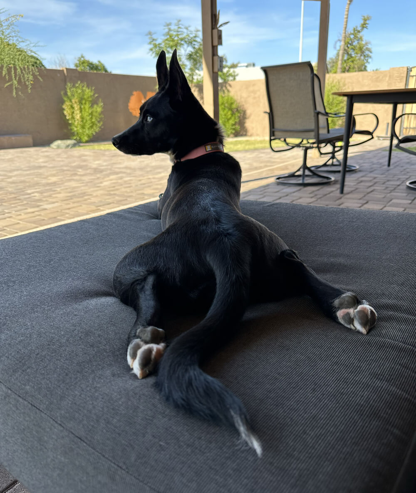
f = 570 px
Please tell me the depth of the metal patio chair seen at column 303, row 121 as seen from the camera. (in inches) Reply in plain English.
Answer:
In this image, the depth of the metal patio chair seen at column 303, row 121 is roughly 173.6 in.
